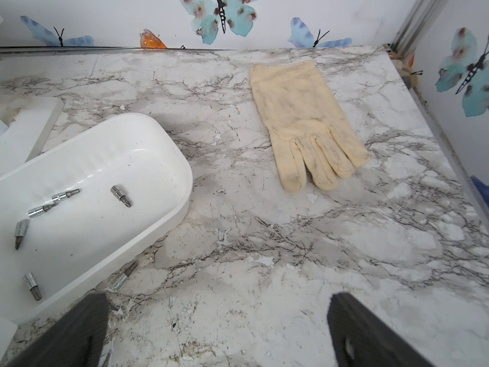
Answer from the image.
### how wide is the cream glove, more than 3 in? Write 1 for yes and 0 for no.
1

### distance from camera to the cream glove? A rough figure will do.
The depth is 15 in.

